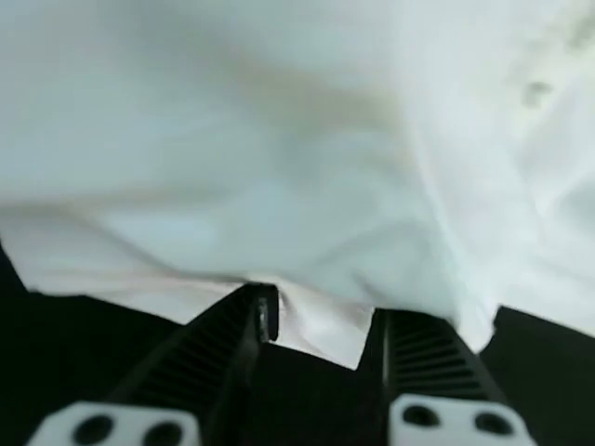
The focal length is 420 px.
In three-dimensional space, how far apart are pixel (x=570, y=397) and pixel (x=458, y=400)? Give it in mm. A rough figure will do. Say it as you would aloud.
Eighty-nine millimetres
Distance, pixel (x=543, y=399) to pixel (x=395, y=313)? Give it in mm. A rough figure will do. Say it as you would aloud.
Seventy-four millimetres
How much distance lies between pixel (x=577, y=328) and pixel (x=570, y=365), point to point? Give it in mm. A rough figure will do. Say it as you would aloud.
Fifteen millimetres
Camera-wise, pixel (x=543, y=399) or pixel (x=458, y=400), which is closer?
Pixel (x=458, y=400)
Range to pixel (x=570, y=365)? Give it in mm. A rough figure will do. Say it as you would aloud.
One hundred forty-four millimetres
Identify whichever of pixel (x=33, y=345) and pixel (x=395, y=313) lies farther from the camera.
Pixel (x=33, y=345)
